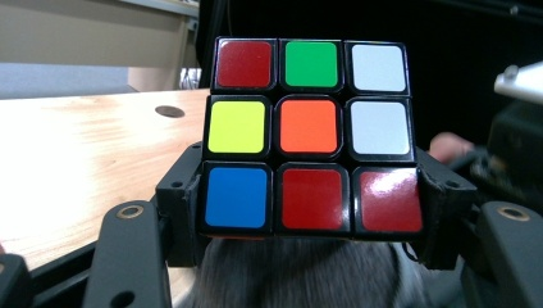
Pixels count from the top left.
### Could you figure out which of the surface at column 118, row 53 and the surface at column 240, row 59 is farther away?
The surface at column 118, row 53.

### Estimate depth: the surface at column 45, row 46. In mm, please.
1277 mm.

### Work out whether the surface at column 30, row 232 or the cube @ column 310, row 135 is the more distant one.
The surface at column 30, row 232.

